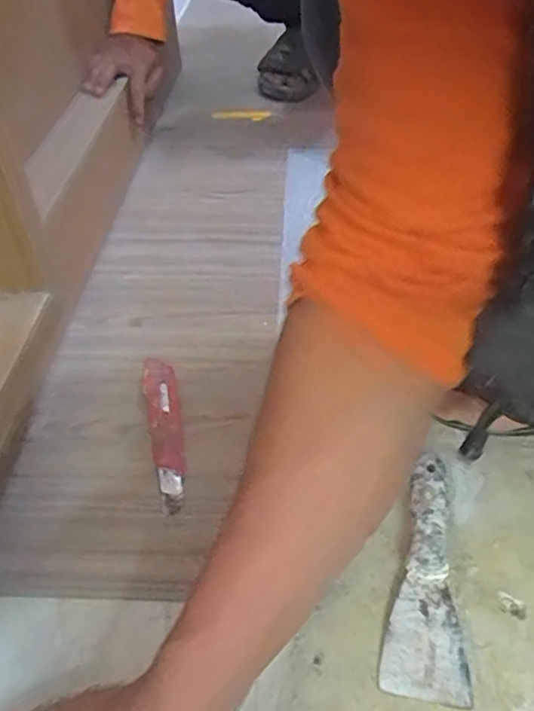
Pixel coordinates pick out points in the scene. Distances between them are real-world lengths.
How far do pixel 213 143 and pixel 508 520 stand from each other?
77.6cm

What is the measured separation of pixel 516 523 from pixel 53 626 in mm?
377

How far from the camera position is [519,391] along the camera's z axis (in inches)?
10.48

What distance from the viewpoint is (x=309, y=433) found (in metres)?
0.261

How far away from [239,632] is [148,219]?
65.5 cm

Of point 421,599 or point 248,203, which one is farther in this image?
point 248,203

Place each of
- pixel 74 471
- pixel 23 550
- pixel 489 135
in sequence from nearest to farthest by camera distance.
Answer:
pixel 489 135, pixel 23 550, pixel 74 471

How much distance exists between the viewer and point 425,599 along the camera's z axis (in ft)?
1.378

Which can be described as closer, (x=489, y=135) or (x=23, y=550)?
(x=489, y=135)

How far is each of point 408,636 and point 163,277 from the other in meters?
0.482

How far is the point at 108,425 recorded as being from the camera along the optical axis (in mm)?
558

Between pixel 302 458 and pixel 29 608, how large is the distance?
0.977 feet

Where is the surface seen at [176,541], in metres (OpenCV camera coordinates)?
(-0.073, 0.152, 0.462)

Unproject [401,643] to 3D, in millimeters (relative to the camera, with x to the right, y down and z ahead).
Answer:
(95, 205, 402)

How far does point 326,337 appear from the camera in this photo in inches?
10.36

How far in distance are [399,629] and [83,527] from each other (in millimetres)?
266

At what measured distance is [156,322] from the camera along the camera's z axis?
652 millimetres

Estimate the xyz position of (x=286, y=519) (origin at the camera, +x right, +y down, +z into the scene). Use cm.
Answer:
(0.9, 7.4, 25.7)

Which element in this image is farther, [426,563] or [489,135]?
[426,563]

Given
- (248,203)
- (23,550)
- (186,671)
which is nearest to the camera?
(186,671)

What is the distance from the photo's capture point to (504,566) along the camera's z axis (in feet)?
1.465

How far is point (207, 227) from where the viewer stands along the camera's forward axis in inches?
30.71

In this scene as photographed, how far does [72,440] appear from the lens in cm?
54.5
